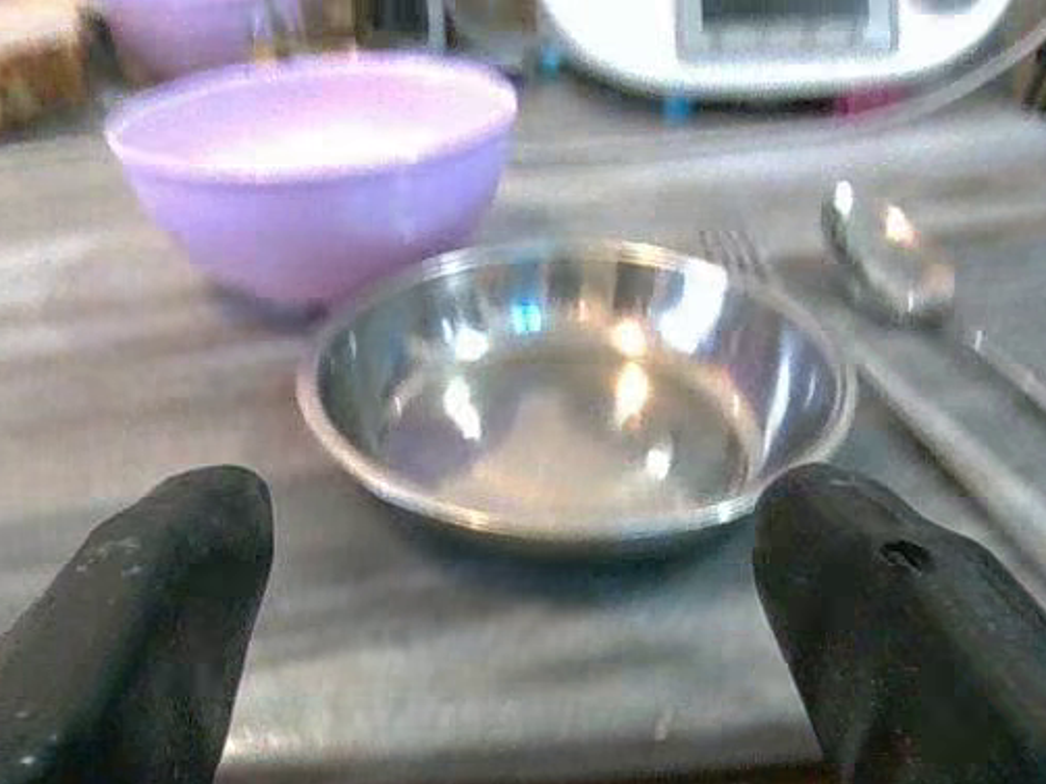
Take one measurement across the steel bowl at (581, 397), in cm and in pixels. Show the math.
Physical size ~ 13.4 cm
Opposite edges: (298, 397), (855, 397)
Apparent size = 855 - 298 = 557 px
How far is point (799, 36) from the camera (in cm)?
46.2
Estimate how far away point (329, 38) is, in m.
0.623
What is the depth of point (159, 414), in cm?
26.3
